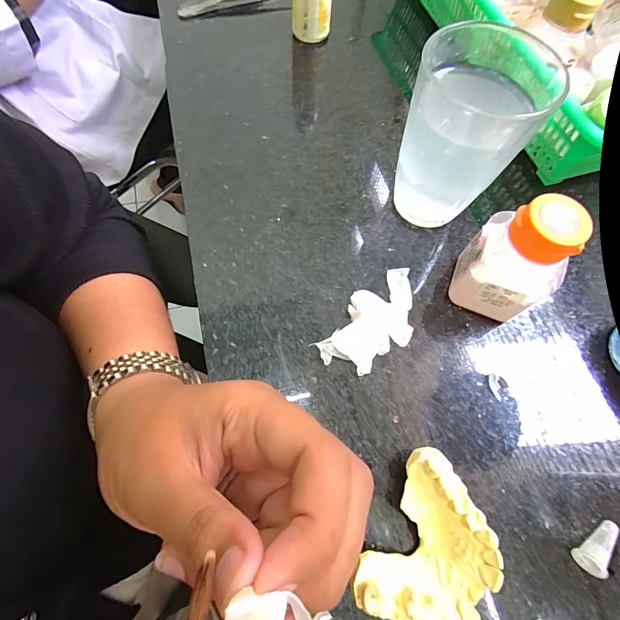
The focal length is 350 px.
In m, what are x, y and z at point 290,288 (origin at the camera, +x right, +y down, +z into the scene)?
(-0.013, -0.014, 0.222)

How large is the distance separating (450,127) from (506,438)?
0.162 m

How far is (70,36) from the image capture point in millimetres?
546

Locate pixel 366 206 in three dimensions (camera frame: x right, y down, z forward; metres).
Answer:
(0.039, -0.072, 0.246)

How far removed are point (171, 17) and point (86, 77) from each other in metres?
0.383

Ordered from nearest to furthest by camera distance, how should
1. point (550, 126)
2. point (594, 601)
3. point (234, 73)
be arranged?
point (594, 601) < point (550, 126) < point (234, 73)

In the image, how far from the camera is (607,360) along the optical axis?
20.8 cm

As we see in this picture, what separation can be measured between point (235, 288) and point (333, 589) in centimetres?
16.5

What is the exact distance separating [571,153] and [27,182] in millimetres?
322

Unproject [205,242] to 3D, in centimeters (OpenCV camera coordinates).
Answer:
(-6.9, -4.4, 23.1)

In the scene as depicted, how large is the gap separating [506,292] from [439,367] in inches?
2.14

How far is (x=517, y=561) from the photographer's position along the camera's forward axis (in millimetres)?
169

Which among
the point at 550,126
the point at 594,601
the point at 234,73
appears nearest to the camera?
the point at 594,601

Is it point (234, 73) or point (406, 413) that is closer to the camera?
point (406, 413)

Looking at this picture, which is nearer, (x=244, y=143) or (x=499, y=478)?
(x=499, y=478)

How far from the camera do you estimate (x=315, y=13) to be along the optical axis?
28.6 centimetres

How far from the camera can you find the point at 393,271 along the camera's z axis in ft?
0.733

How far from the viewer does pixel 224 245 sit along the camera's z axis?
0.231 meters

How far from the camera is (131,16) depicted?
60.9cm

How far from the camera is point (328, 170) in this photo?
25.9 centimetres

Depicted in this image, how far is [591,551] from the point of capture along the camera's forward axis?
6.51 inches

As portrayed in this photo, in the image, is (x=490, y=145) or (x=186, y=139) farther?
(x=186, y=139)

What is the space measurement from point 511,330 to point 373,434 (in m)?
0.107
